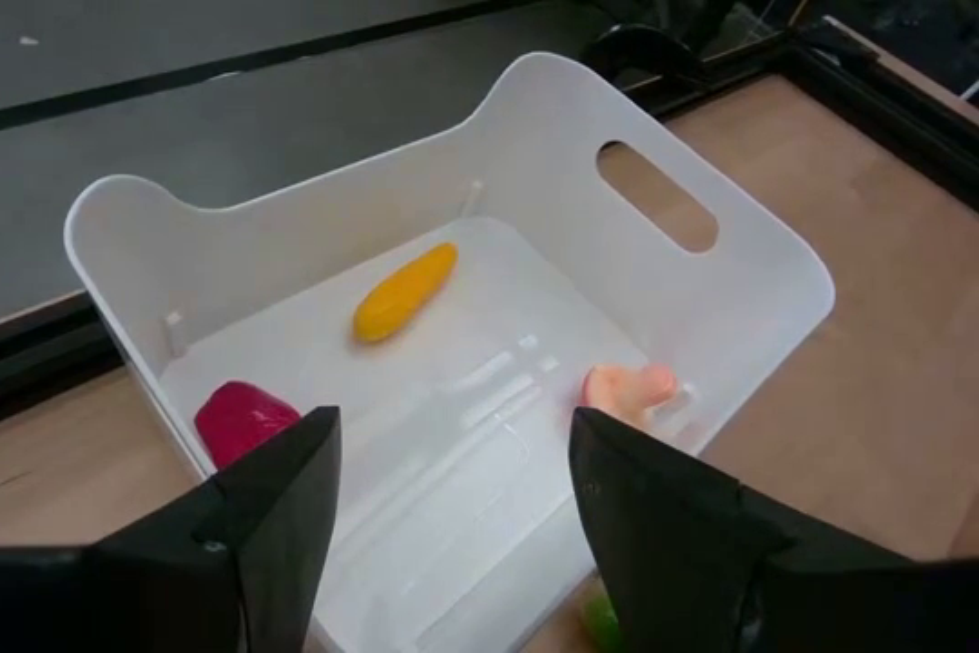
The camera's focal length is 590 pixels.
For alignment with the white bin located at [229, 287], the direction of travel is left.
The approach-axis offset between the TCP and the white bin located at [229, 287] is 99 millimetres.
